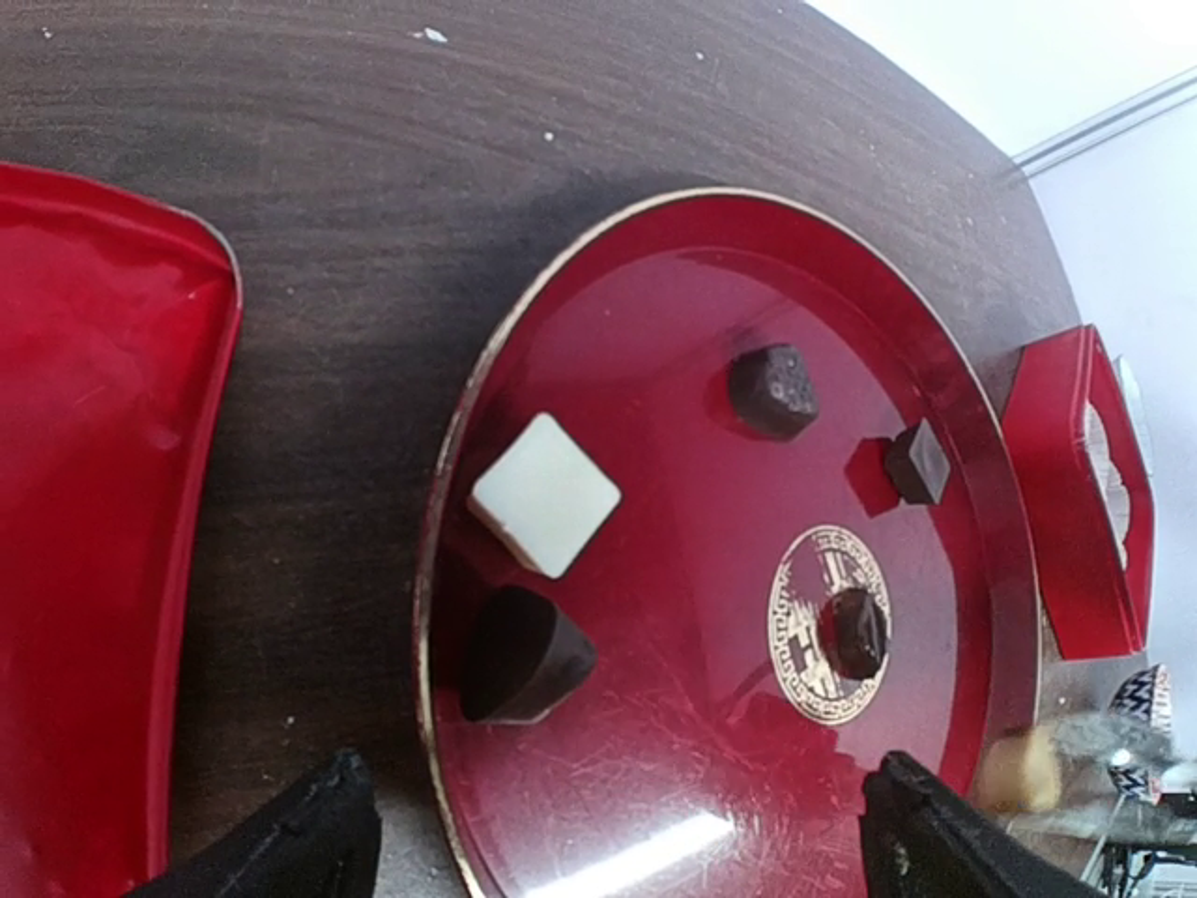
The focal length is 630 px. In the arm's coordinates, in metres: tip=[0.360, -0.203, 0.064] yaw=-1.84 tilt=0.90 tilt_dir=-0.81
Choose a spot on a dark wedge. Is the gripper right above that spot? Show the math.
Dark wedge: at (520, 655)
Spot straight below the gripper: (499, 754)
Offset right in the image ≈ -0.007 m (as if seen from straight overhead; perspective puts the point's pixel right of the landing spot)
Offset up in the image ≈ 0.024 m
Image right, in the arm's axes = (cos(yaw), sin(yaw)) = (cos(-1.84), sin(-1.84)) = (-0.266, -0.964)
Image up, in the arm's axes = (-sin(yaw), cos(yaw)) = (0.964, -0.266)
Move = offset right × image right + offset up × image up = -0.007 × (-0.266, -0.964) + 0.024 × (0.964, -0.266) = (0.025, 0.000) m
New position = tip + move = (0.360, -0.203) + (0.025, 0.000) = (0.385, -0.203) m
Distance to move = √(0.025² + 0.000²) = 0.025 m
Lined up (within 0.02 m)? 0.025 ≥ 0.02, so no
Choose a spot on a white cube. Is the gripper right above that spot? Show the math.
White cube: at (545, 494)
Spot straight below the gripper: (499, 754)
Offset right in the image ≈ 0.001 m
Offset up in the image ≈ 0.058 m
Image right, in the arm's axes = (cos(yaw), sin(yaw)) = (cos(-1.84), sin(-1.84)) = (-0.266, -0.964)
Image up, in the arm's axes = (-sin(yaw), cos(yaw)) = (0.964, -0.266)
Move = offset right × image right + offset up × image up = 0.001 × (-0.266, -0.964) + 0.058 × (0.964, -0.266) = (0.056, -0.016) m
New position = tip + move = (0.360, -0.203) + (0.056, -0.016) = (0.416, -0.219) m
Distance to move = √(0.056² + (-0.016)²) = 0.058 m
Lined up (within 0.02 m)? 0.058 ≥ 0.02, so no
